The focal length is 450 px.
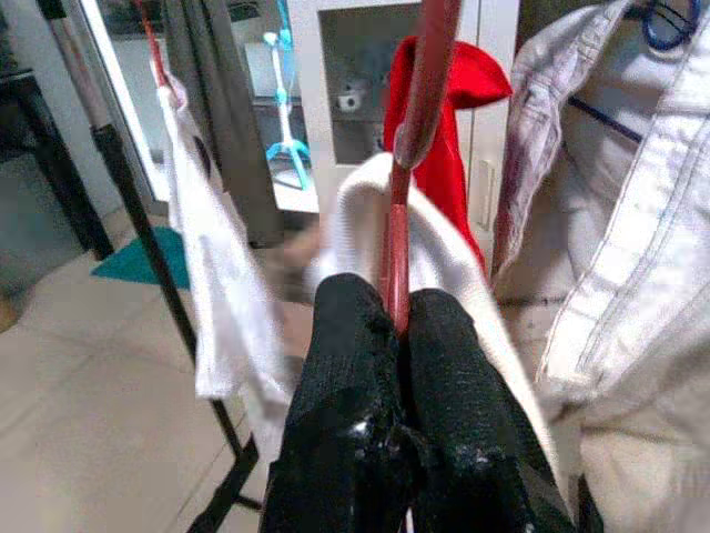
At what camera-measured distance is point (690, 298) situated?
0.929 ft

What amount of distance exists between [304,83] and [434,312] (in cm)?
91.5

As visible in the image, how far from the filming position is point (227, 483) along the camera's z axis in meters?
0.821

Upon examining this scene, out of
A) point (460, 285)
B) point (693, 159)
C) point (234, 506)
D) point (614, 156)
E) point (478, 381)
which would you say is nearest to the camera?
point (478, 381)

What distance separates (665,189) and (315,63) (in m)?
0.756

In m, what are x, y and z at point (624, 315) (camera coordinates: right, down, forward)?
(0.185, 0.036, 0.307)

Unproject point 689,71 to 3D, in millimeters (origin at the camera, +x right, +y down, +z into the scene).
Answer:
(191, -109, 254)

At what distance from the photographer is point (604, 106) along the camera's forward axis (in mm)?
373

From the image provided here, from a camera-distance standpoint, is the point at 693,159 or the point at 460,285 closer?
the point at 460,285

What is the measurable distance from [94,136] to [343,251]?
0.534m

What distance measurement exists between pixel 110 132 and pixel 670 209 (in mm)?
574

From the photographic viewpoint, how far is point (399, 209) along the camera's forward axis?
0.316 feet

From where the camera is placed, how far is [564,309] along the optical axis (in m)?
0.321

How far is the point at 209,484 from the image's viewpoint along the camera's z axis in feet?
3.066

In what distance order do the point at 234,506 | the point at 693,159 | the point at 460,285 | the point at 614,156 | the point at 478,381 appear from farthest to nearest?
the point at 234,506, the point at 614,156, the point at 693,159, the point at 460,285, the point at 478,381

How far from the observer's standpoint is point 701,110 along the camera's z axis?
0.254m

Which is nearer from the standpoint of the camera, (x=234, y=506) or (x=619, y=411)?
(x=619, y=411)

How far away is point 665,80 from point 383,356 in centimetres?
35.5

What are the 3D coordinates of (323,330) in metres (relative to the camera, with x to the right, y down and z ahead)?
(-0.005, 0.011, 0.075)

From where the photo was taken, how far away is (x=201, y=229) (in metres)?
0.395

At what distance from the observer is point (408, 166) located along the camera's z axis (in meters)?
0.084

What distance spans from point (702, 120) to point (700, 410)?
0.869 feet

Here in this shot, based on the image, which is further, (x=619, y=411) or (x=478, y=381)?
(x=619, y=411)
